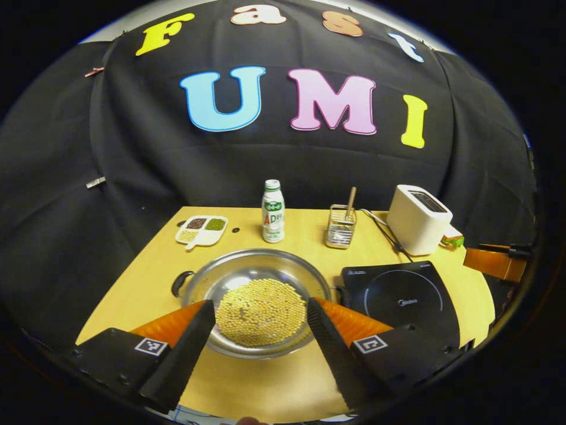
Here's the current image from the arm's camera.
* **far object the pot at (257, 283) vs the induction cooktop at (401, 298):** The pot
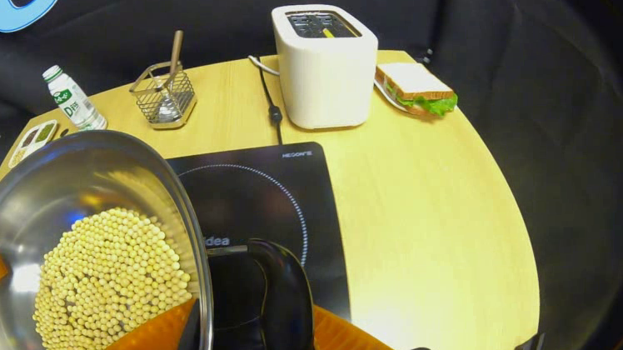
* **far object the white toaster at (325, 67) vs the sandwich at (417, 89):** The sandwich
